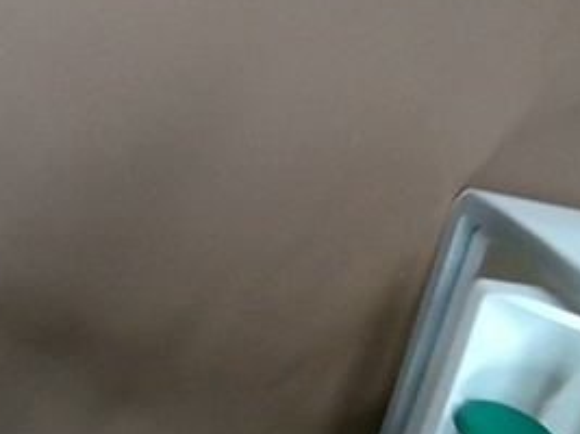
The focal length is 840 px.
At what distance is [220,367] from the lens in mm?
417

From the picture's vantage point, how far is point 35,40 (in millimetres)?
337

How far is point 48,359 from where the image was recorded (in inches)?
15.55

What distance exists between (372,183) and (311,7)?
87 millimetres

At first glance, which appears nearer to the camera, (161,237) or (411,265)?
(161,237)

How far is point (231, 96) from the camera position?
1.196 feet

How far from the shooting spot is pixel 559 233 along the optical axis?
1.177ft

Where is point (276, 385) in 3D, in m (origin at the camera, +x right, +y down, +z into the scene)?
(-0.008, 0.084, 0.427)

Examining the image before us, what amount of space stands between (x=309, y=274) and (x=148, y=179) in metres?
0.091

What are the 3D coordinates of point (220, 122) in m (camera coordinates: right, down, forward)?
(-0.031, -0.042, 0.368)

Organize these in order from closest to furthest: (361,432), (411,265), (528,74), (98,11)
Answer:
(98,11)
(528,74)
(411,265)
(361,432)

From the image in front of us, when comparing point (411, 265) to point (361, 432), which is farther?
point (361, 432)

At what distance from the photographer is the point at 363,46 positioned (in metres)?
0.369

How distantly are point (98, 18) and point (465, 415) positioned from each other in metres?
0.241

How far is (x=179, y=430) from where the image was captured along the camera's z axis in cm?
42.6

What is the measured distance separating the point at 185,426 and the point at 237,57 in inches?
7.42

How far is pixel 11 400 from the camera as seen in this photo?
400mm

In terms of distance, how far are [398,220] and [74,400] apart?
0.586ft

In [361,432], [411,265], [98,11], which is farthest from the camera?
[361,432]

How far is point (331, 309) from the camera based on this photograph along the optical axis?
0.416m

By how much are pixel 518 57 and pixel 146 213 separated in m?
0.177

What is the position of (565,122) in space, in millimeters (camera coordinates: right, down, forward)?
(122, -43, 403)

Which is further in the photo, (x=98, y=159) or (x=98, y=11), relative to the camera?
(x=98, y=159)
